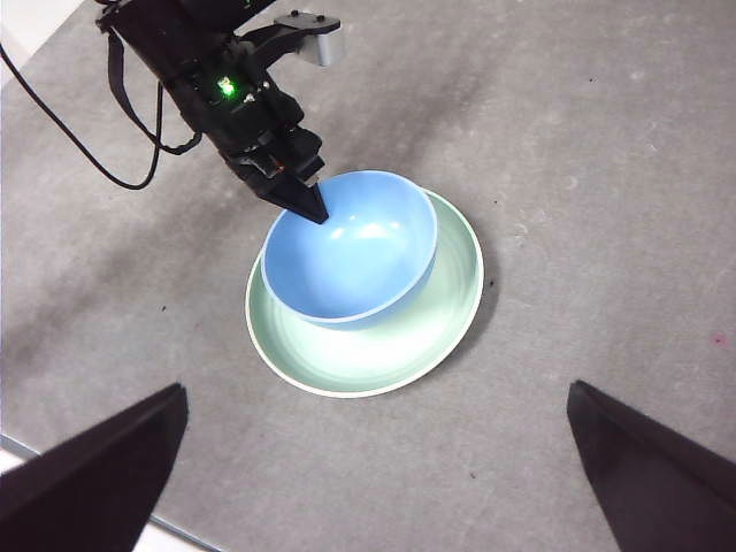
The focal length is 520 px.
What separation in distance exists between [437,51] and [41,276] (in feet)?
1.595

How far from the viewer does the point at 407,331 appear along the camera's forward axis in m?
0.417

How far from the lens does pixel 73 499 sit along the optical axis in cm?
8.3

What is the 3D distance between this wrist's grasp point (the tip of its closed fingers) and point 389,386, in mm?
252

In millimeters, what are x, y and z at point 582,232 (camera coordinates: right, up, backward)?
(168, 34, -425)

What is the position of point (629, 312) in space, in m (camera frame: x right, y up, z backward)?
(0.186, -0.028, -0.384)

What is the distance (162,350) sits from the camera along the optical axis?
0.462 m

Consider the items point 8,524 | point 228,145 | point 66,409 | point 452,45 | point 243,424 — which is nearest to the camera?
point 8,524

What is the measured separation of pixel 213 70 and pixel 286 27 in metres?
0.062

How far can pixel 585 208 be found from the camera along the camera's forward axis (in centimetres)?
43.5

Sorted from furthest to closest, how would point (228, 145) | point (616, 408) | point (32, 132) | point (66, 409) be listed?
1. point (32, 132)
2. point (66, 409)
3. point (228, 145)
4. point (616, 408)

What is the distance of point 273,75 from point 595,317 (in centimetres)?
46.0

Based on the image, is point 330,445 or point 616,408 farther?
point 330,445

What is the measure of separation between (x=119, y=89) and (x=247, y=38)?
101mm

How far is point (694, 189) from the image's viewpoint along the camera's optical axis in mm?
421

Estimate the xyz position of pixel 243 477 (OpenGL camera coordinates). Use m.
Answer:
(-0.100, -0.153, -0.390)

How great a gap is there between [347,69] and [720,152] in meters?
0.382

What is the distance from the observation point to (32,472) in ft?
0.270

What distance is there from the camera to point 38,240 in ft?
1.875

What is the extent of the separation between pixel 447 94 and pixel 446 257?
0.648 ft

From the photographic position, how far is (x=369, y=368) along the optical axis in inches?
16.05

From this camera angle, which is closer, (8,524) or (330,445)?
(8,524)

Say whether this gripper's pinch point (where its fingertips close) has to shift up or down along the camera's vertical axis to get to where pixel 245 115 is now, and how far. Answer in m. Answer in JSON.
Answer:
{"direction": "up", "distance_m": 0.134}

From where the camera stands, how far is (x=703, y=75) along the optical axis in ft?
1.558

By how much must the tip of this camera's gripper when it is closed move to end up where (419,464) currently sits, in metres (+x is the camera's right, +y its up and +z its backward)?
(0.029, -0.104, -0.242)

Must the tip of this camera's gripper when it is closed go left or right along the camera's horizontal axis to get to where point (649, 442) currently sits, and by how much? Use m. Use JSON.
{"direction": "right", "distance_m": 0.046}
